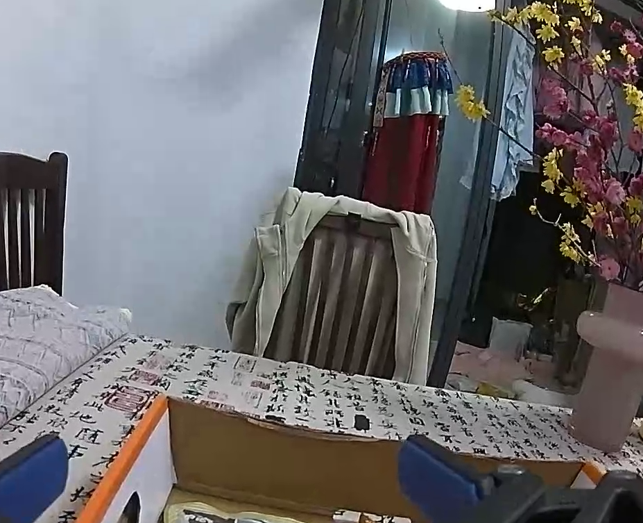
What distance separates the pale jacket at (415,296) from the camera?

Approximately 1.382 meters.

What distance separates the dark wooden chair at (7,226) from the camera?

Approximately 0.891 meters.

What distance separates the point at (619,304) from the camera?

Approximately 0.577 meters.

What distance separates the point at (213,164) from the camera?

Approximately 1.843 meters.

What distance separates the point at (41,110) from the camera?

Approximately 0.978 meters.

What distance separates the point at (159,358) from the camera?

Approximately 0.581 meters.

